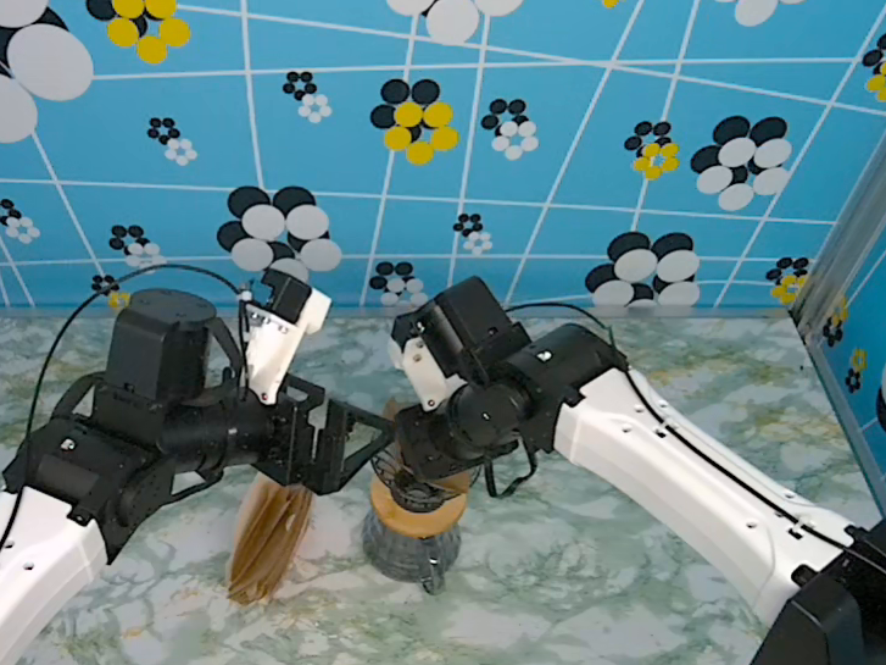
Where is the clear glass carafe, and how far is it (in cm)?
(427, 560), 90.1 cm
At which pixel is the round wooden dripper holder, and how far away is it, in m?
(418, 525), 0.901 m
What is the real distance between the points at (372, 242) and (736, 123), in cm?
45.7
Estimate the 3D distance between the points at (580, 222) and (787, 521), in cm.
71.7
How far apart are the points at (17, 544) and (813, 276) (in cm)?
112.2
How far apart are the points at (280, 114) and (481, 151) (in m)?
0.247
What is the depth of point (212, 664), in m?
0.925
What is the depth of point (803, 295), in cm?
123.1
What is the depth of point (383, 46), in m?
0.977
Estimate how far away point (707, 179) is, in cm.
110.7
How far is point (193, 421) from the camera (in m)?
0.612
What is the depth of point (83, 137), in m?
1.059
